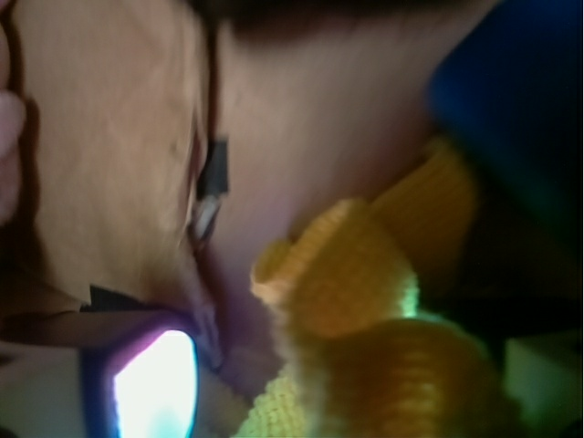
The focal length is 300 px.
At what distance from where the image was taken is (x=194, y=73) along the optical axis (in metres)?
0.065

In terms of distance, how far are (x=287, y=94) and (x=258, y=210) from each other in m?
0.026

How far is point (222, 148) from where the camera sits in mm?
68

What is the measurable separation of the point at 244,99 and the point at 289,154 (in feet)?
0.050

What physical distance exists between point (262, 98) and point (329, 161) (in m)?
0.020

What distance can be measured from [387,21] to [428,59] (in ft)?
0.034

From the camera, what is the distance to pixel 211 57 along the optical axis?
2.50 inches

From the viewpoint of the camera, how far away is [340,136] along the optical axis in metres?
0.061

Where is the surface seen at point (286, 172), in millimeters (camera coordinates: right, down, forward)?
(2, -11, 66)

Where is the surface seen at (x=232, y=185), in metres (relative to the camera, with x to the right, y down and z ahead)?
(-0.010, -0.009, 0.070)

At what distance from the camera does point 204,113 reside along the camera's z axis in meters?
0.066

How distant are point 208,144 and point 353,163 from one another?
3.2 cm

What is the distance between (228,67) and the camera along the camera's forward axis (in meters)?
0.063

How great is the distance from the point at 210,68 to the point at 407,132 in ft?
0.142

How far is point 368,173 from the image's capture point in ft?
0.202

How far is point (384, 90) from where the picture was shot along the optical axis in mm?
57

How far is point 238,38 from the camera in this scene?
2.41 inches

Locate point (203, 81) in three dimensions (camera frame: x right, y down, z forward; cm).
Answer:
(-1.6, -3.1, 6.5)
